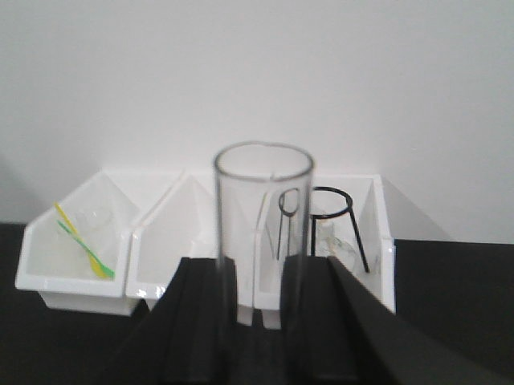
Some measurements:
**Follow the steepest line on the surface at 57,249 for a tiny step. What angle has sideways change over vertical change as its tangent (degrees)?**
14

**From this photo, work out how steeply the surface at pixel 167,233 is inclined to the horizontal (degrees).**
83

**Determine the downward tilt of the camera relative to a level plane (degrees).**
27

